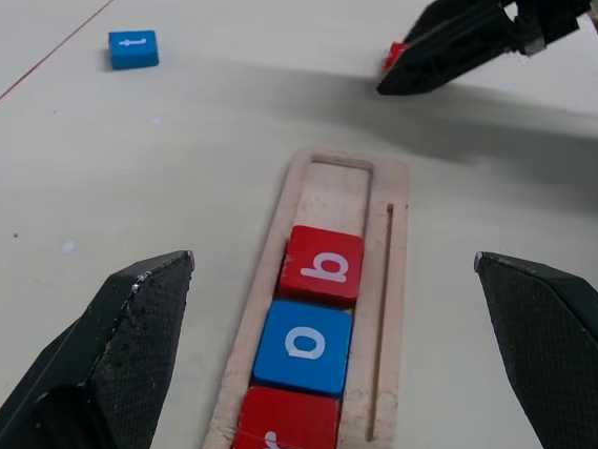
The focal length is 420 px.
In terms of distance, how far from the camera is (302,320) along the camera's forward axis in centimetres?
15.1

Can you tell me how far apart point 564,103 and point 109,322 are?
29.8cm

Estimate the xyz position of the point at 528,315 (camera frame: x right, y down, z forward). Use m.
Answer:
(0.045, 0.018, 0.080)

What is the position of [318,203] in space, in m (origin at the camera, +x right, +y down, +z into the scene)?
(0.009, -0.010, 0.196)

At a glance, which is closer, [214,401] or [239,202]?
[214,401]

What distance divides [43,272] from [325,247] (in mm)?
114

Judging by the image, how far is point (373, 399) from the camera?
0.139m

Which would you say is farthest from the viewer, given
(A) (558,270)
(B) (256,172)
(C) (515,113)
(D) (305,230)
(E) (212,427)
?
(C) (515,113)

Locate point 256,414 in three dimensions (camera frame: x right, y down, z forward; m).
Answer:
(-0.013, 0.061, 0.129)

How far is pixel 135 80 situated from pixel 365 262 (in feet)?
0.595

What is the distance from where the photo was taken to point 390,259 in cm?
17.6

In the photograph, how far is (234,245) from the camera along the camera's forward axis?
0.179m

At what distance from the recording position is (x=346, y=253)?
0.168 m

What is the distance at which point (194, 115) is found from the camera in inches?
9.21

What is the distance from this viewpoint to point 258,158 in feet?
0.702

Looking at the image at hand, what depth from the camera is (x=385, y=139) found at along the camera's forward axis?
0.230 meters

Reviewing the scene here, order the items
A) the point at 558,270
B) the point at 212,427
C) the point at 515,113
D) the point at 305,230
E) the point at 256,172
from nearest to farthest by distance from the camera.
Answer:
1. the point at 558,270
2. the point at 212,427
3. the point at 305,230
4. the point at 256,172
5. the point at 515,113

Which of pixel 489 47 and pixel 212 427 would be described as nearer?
pixel 212 427

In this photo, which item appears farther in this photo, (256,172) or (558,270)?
(256,172)

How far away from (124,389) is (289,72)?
9.34 inches

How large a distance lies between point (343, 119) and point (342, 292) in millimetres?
118

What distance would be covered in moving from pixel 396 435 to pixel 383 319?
0.135 ft

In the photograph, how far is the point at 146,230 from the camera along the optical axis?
18.1 centimetres
